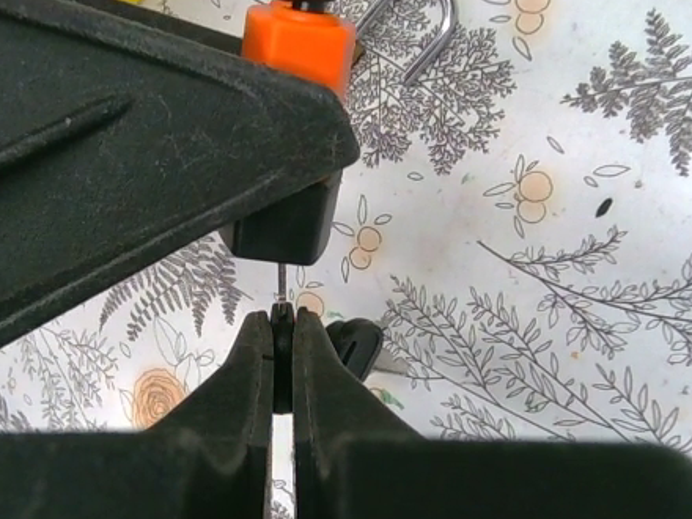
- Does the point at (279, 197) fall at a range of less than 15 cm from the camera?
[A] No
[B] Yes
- [B]
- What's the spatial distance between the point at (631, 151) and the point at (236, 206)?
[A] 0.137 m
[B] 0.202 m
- [A]
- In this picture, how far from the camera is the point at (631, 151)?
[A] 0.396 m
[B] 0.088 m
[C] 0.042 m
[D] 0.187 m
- [D]
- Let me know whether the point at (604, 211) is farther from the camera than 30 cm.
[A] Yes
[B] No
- [B]
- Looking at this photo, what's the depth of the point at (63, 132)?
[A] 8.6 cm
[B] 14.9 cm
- [A]
